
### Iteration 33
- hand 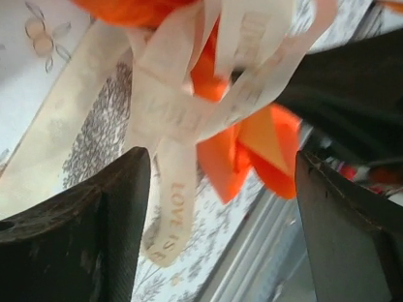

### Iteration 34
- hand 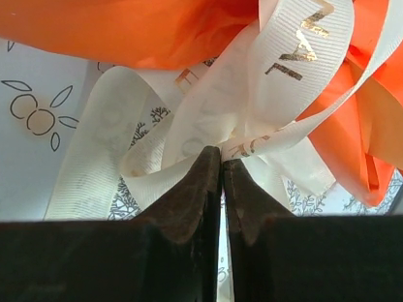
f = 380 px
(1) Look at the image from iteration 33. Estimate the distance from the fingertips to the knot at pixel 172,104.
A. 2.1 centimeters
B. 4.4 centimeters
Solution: B

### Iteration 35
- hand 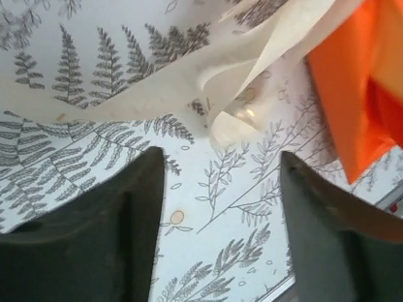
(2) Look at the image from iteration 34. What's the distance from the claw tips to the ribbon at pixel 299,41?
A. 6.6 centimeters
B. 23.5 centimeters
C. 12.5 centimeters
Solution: A
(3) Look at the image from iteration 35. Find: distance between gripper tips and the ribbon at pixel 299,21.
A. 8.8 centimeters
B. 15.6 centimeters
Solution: A
